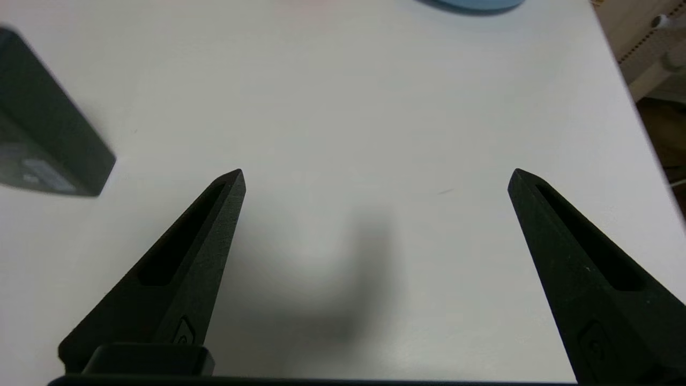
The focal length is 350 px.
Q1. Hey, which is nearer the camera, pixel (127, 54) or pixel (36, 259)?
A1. Pixel (36, 259).

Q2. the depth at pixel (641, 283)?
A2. 7.3 centimeters.

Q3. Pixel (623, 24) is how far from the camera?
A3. 97.1 centimeters.

